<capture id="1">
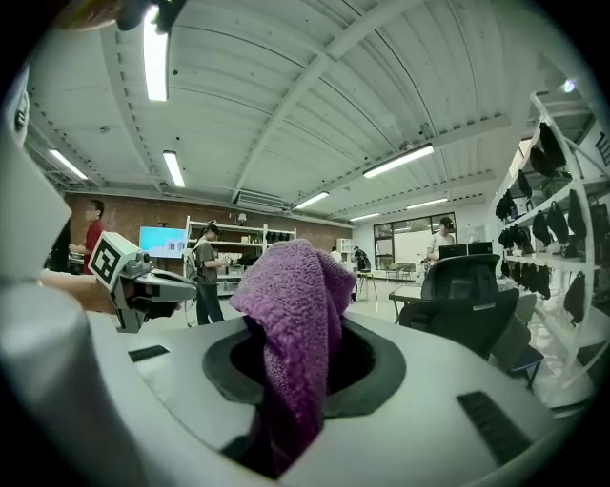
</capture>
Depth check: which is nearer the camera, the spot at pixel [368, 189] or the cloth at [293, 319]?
The cloth at [293, 319].
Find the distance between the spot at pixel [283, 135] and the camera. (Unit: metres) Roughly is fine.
Roughly 1.9 meters.
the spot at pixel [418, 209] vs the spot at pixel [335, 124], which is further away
The spot at pixel [418, 209].
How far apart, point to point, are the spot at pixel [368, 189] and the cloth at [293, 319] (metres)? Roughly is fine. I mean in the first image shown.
Roughly 4.1 meters.
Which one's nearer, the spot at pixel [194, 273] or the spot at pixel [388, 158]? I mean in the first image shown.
The spot at pixel [194, 273].
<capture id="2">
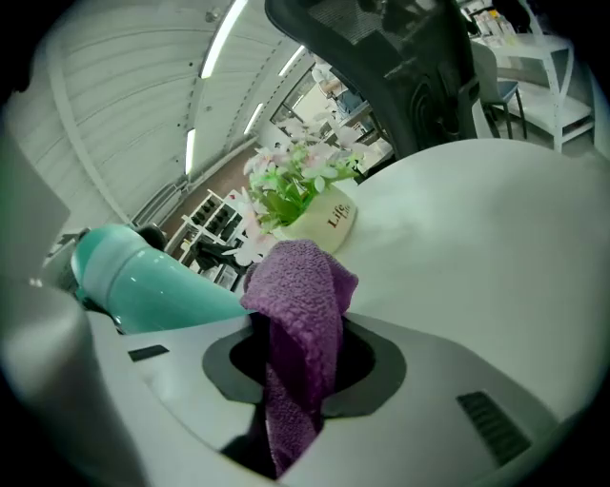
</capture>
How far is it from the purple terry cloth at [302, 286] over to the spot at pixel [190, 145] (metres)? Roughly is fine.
Roughly 3.4 meters.
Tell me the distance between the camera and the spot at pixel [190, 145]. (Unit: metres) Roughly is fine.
Roughly 2.0 meters.
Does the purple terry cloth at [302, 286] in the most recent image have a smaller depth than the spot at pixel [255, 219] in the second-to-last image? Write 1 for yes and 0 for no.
1
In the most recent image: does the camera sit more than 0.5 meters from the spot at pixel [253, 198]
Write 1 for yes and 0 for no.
0
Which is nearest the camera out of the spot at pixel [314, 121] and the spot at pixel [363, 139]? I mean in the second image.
The spot at pixel [314, 121].
